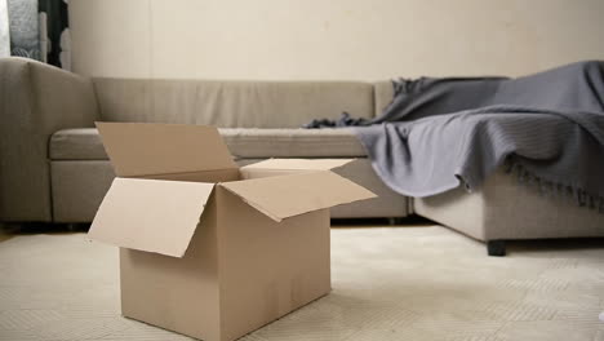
i need the depth for the sofa back cushion @ <230, 101> Along the camera's viewing axis, the sofa back cushion @ <230, 101> is 3.03 meters out.
Please verify whether the lens is less than 1 meter from the spot at pixel <218, 247>. nope
How far does the camera sit from the spot at pixel <405, 181>? Looking through the camera, the spot at pixel <405, 181> is about 2.26 meters away.
Judging by depth only, is the spot at pixel <564, 160> nearer to the viewer than the sofa seat cushion @ <235, 144>? yep
The sofa seat cushion @ <235, 144> from the sofa back cushion @ <230, 101>, distance? The 3D distance between the sofa seat cushion @ <235, 144> and the sofa back cushion @ <230, 101> comes to 0.67 meters.
What's the z-distance of the spot at pixel <225, 116> from the camera? The distance between the lens and the spot at pixel <225, 116> is 3.01 meters.
Now find how far the spot at pixel <564, 160> is from the spot at pixel <218, 247>. Taking depth into account, the spot at pixel <218, 247> and the spot at pixel <564, 160> are 1.23 meters apart.
